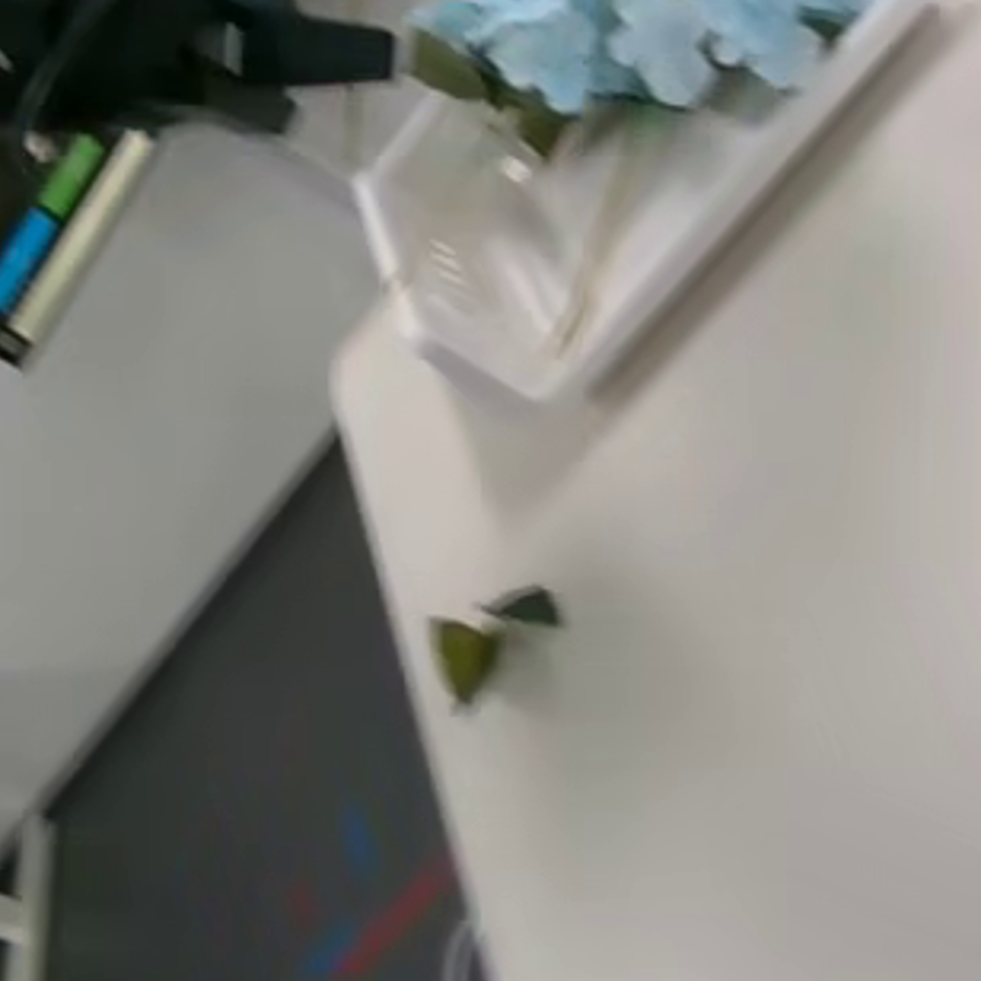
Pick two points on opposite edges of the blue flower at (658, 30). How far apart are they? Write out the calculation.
Physical size ≈ 5.6 cm
Endpoints: (615, 33), (707, 28)
Size in pixels = √((707 − 615)² + (33 − 28)²) = 92 px
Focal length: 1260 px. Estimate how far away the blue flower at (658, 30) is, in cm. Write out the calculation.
Depth = focal length × physical size ÷ size in pixels = 1260 × 5.6 ÷ 92 = 76.7 cm
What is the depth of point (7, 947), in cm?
272.1
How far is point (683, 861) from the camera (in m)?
0.55
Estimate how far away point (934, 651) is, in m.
0.50
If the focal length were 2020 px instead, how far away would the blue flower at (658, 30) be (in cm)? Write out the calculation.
Depth = focal length × physical size ÷ size in pixels = 2020 × 5.6 ÷ 92 = 123.0 cm
